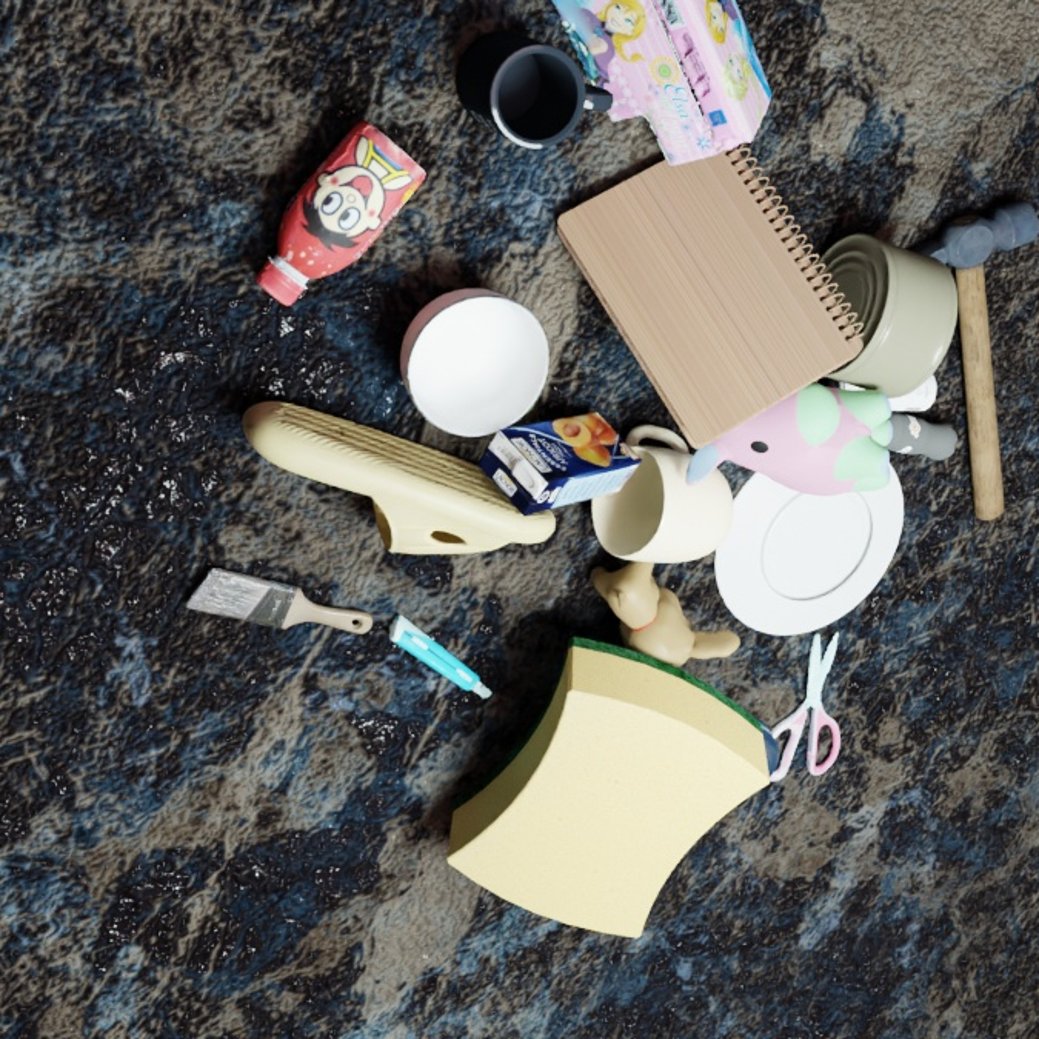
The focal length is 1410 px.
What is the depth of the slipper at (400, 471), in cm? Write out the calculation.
Edge pixels: (243, 429), (553, 533)
Physical size parallel to the image plane ≈ 25.2 cm
Size in pixels = √((553 - 243)² + (533 - 429)²) = 327 px
Distance from the camera = focal length × physical size / size in pixels = 1410 × 25.2 / 327 = 108.7 cm
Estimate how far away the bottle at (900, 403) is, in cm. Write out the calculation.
Edge pixels: (839, 387), (937, 379)
Physical size parallel to the image plane ≈ 9.0 cm
Size in pixels = √((937 - 839)² + (387 - 379)²) = 98 px
Distance from the camera = focal length × physical size / size in pixels = 1410 × 9.0 / 98 = 129.5 cm
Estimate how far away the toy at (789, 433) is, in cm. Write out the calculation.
Edge pixels: (697, 450), (889, 468)
Physical size parallel to the image plane ≈ 16.5 cm
Size in pixels = √((889 - 697)² + (468 - 450)²) = 193 px
Distance from the camera = focal length × physical size / size in pixels = 1410 × 16.5 / 193 = 120.5 cm
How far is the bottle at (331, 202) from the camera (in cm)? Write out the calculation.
Edge pixels: (397, 145), (268, 295)
Physical size parallel to the image plane ≈ 14.0 cm
Size in pixels = √((397 - 268)² + (295 - 145)²) = 198 px
Distance from the camera = focal length × physical size / size in pixels = 1410 × 14.0 / 198 = 99.7 cm
